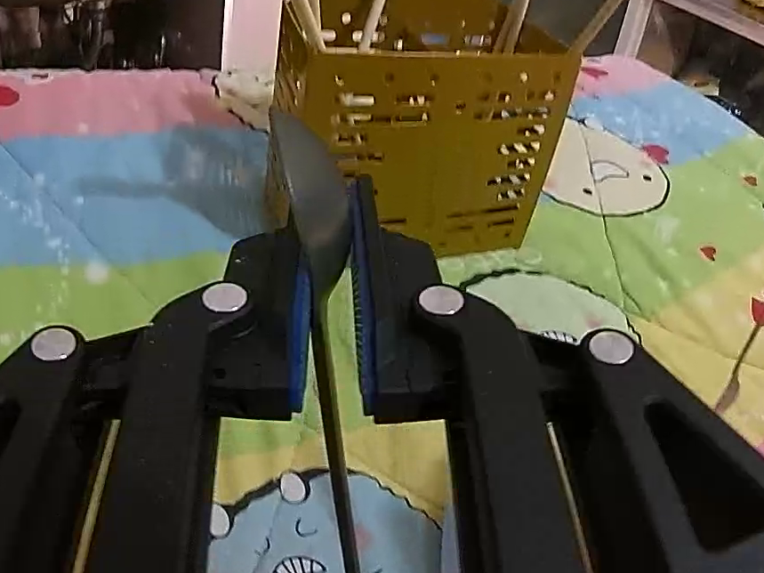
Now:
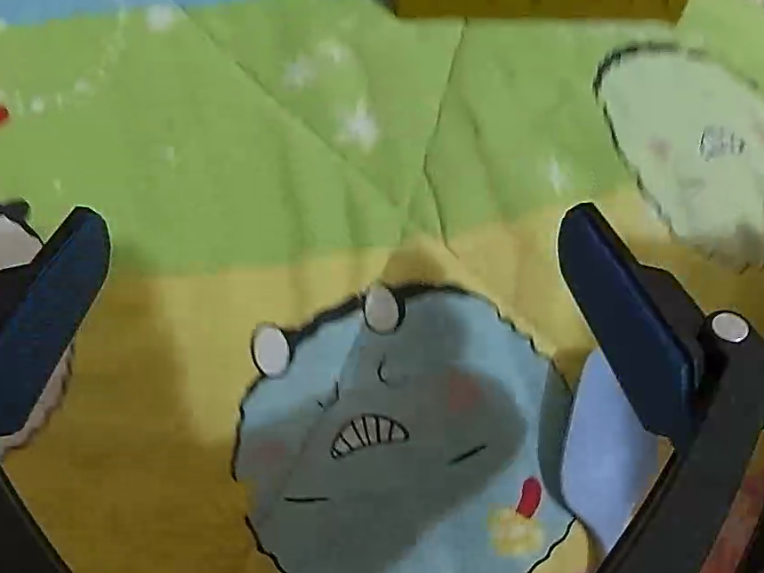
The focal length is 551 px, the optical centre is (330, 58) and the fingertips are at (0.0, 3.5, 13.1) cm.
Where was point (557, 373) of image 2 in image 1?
[429, 519]
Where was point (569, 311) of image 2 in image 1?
[432, 478]
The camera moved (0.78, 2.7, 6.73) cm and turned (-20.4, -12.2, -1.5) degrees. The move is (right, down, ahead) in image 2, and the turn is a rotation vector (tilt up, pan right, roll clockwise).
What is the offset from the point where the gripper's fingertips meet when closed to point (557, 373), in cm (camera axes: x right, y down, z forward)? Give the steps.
In image 1: (429, 519)
Lens distortion: too large to triangulate
Depth by eye ≈ 12.8 cm
Right of the camera ≈ 6.4 cm
Down from the camera ≈ 8.9 cm
From the fingertips = (right, down, depth) - fingertips = (6.4, 8.9, 12.8) - (0.0, 3.5, 13.1) = (6.4, 5.4, -0.3) cm
Between the fingers? no
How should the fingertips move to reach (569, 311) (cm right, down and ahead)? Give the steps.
In image 1: (432, 478)
Lens distortion: too large to triangulate
Depth by eye ≈ 14.1 cm
Right of the camera ≈ 7.1 cm
Down from the camera ≈ 7.6 cm
From the fingertips = (right, down, depth) - fingertips = (7.1, 7.6, 14.1) - (0.0, 3.5, 13.1) = (7.1, 4.1, 1.0) cm
Between the fingers? no
